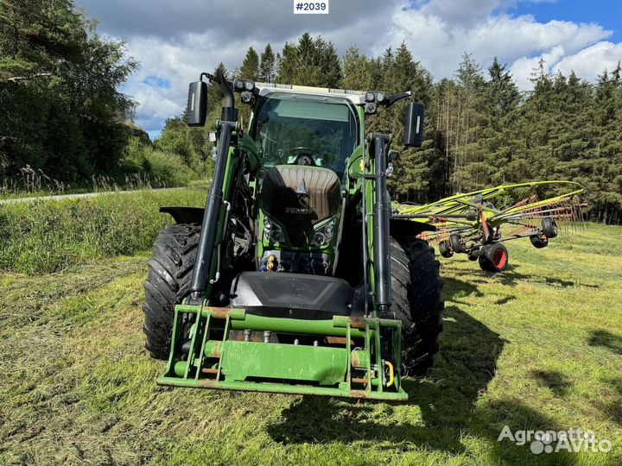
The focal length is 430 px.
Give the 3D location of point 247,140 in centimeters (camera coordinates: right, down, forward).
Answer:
(-50, -73, 334)

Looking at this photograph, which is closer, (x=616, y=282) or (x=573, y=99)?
(x=616, y=282)

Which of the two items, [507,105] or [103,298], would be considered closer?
[103,298]

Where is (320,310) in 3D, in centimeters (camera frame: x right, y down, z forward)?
(6, 45, 250)

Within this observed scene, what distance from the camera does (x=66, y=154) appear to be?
60.7 ft

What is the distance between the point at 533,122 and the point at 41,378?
3524 cm

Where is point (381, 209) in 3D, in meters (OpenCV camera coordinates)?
(0.45, -0.15, 2.71)

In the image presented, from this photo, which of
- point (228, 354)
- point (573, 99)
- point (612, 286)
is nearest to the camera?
point (228, 354)

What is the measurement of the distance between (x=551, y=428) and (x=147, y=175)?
25331 mm

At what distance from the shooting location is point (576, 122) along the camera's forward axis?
30578 mm

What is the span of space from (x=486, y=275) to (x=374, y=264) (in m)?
5.98

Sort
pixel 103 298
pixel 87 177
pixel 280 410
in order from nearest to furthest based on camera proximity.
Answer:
pixel 280 410, pixel 103 298, pixel 87 177

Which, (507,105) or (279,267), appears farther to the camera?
(507,105)

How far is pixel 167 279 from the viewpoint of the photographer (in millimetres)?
2854

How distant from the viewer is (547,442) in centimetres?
272

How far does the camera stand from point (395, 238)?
11.5 ft

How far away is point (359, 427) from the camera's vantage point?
2689 mm

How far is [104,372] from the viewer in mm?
3197

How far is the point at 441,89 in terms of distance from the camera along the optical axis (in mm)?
39406

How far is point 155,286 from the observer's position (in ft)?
9.36

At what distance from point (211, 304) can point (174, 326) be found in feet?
1.43

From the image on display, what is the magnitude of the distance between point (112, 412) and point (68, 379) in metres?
0.64

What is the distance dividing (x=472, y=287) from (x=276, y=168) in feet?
16.1
